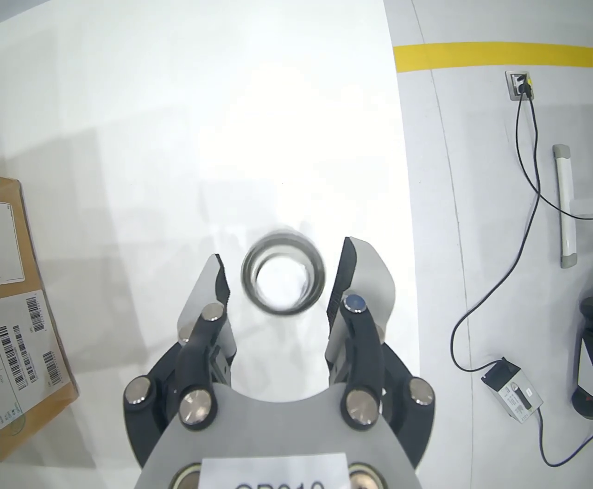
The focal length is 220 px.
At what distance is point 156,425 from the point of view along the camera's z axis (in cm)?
6.2

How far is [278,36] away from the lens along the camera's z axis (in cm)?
19.5

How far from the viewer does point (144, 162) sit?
20.4cm

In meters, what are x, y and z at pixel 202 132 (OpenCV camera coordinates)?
(-0.078, -0.099, 0.202)

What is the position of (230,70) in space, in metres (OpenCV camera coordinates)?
(-0.052, -0.156, 0.197)

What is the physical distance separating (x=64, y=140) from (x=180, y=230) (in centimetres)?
14.4

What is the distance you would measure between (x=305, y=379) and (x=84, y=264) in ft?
0.796

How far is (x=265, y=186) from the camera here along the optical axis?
20.6cm

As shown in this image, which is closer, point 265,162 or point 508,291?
point 265,162

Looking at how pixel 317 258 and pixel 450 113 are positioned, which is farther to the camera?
pixel 450 113

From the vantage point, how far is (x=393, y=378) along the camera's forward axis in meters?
0.072

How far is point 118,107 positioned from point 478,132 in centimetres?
107.2

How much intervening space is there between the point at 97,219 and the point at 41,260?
0.243 feet

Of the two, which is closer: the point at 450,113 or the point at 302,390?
the point at 302,390

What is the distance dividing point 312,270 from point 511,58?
129.2cm

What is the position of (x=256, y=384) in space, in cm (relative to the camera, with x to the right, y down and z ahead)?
(-3.0, 14.1, 22.0)

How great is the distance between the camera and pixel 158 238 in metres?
0.209

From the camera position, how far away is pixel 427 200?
2.556 feet

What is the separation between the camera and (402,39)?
2.526 ft

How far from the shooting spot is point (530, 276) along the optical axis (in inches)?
30.76
